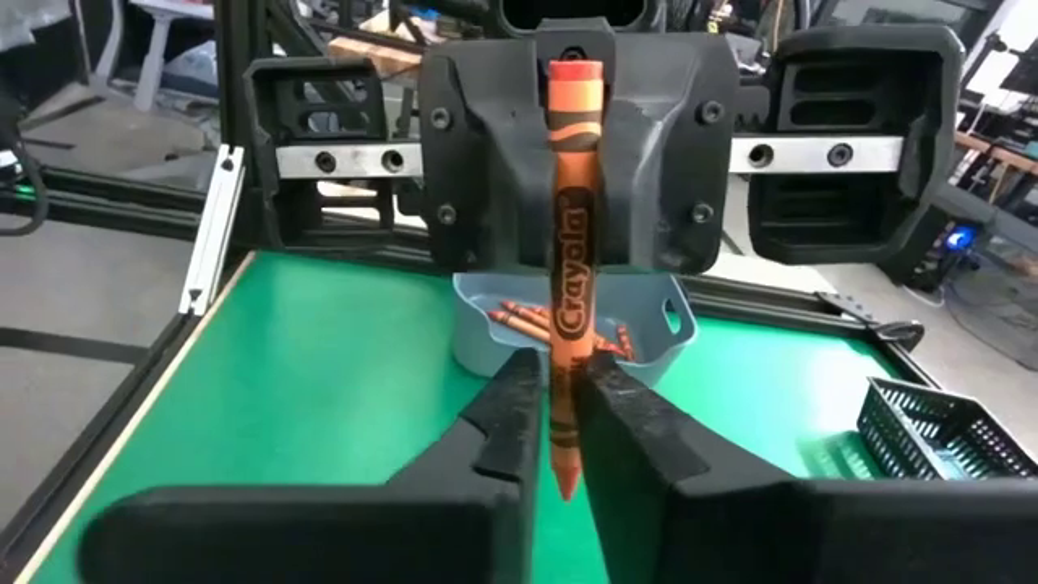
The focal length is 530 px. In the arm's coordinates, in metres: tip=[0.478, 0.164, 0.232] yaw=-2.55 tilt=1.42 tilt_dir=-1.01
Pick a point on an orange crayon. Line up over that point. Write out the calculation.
Orange crayon: pixel (568, 244)
Where the gripper would land: (566, 378)
Offset right in the picture ≈ -0.006 m
Offset up in the picture ≈ 0.002 m
Picture right, in the arm's axes = (cos(yaw), sin(yaw)) = (cos(-2.55), sin(-2.55)) = (-0.830, -0.558)
Picture up, in the arm's axes = (-sin(yaw), cos(yaw)) = (0.558, -0.830)
Move = offset right · picture right + offset up · picture up = -0.006 · (-0.830, -0.558) + 0.002 · (0.558, -0.830) = (0.006, 0.002) m
Target = tip + move = (0.478, 0.164) + (0.006, 0.002) = (0.484, 0.166) m
Distance to move = √(0.006² + 0.002²) = 0.006 m
Already lined up (within 0.02 m)? 0.006 < 0.02, so yes
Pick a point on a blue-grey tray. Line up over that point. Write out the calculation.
Blue-grey tray: pixel (487, 344)
Where the gripper would land: (566, 378)
Offset right in the picture ≈ 0.000 m
Offset up in the picture ≈ 0.251 m
Picture right, in the arm's axes = (cos(yaw), sin(yaw)) = (cos(-2.55), sin(-2.55)) = (-0.830, -0.558)
Picture up, in the arm's axes = (-sin(yaw), cos(yaw)) = (0.558, -0.830)
Move = offset right · picture right + offset up · picture up = 0.000 · (-0.830, -0.558) + 0.251 · (0.558, -0.830) = (0.140, -0.208) m
Target = tip + move = (0.478, 0.164) + (0.140, -0.208) = (0.618, -0.044) m
Distance to move = √(0.140² + (-0.208)²) = 0.251 m
Already lined up (within 0.02 m)? 0.251 ≥ 0.02, so no
